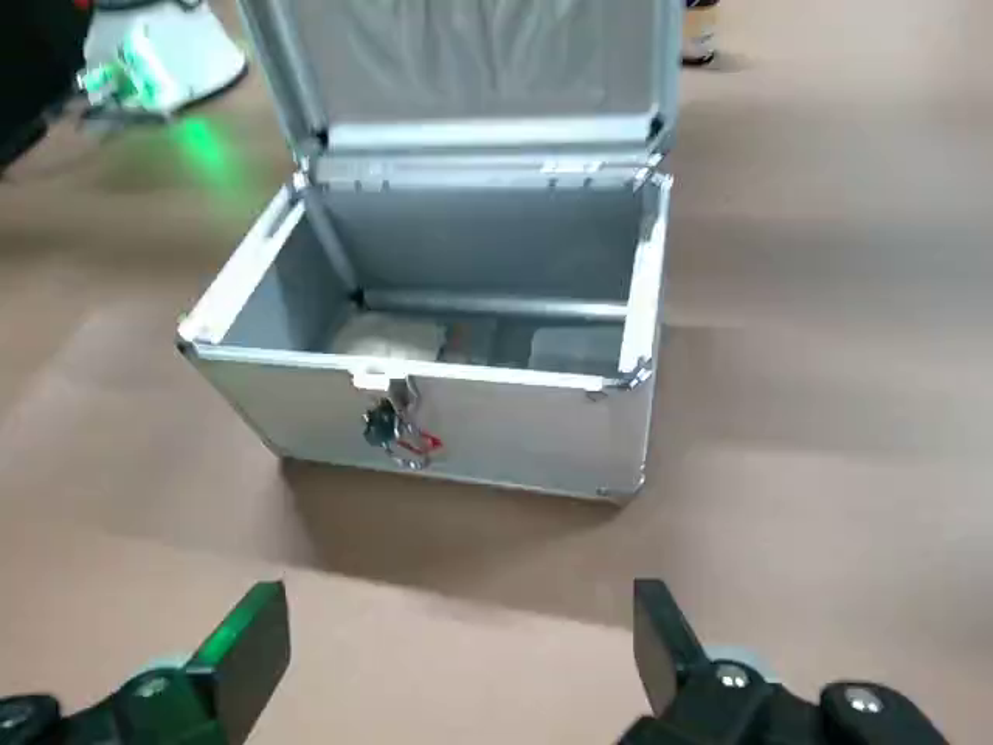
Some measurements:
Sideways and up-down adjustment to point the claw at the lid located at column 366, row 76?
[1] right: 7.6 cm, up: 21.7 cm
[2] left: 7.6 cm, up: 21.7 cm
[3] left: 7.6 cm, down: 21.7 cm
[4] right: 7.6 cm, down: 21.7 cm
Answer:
2
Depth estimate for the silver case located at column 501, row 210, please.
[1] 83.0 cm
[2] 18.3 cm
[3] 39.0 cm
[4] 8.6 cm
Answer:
3
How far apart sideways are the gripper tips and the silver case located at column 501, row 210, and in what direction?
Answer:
right: 1.0 cm
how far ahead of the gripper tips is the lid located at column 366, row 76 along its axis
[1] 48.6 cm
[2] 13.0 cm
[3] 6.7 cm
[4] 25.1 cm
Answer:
4
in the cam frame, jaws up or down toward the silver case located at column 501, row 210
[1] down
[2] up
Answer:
2
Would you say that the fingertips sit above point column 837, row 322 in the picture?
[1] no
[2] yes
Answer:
1
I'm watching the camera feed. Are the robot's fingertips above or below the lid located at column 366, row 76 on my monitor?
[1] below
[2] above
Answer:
1
